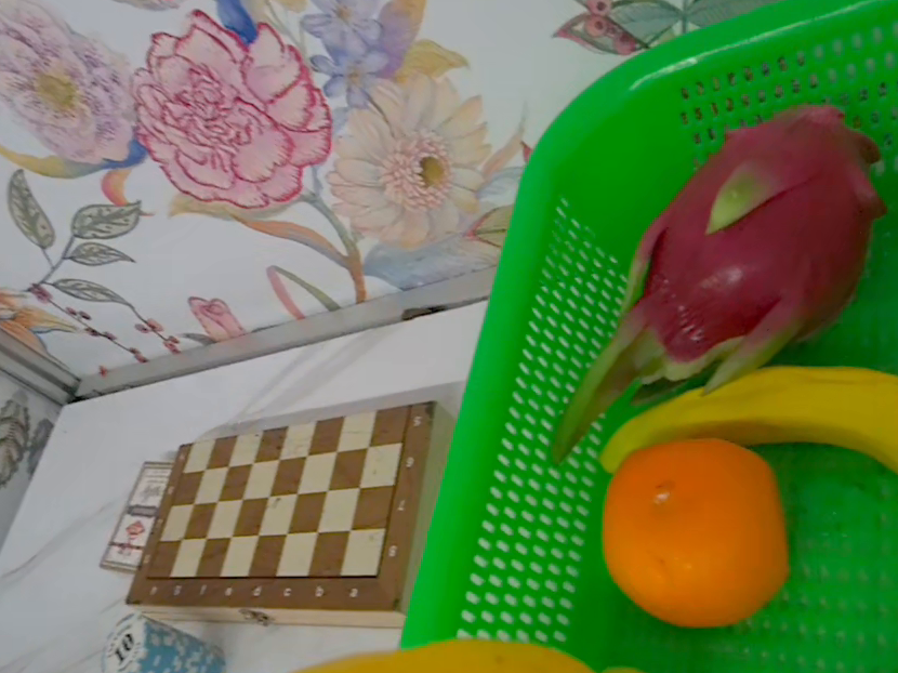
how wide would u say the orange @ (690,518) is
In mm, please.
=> about 68 mm
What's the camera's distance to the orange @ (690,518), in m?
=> about 0.28 m
